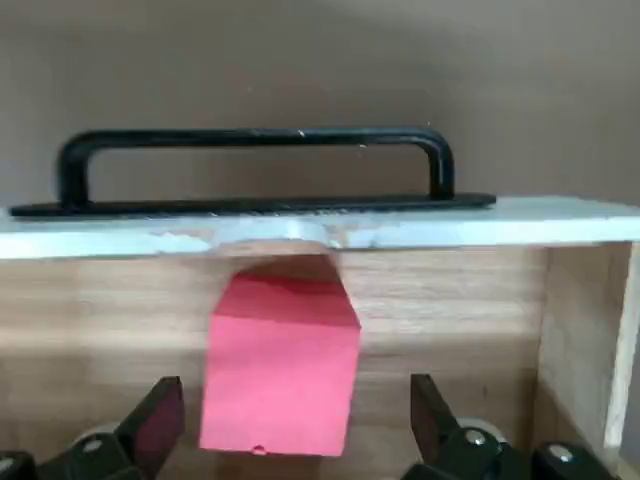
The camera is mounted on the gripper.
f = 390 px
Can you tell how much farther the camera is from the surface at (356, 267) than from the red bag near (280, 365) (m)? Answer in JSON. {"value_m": 0.045}
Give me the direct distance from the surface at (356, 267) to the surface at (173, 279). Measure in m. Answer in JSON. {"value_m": 0.089}
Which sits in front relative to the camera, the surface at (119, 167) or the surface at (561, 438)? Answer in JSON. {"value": "surface at (561, 438)"}
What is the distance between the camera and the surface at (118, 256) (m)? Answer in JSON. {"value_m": 0.121}
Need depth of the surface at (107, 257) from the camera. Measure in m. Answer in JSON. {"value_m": 0.121}
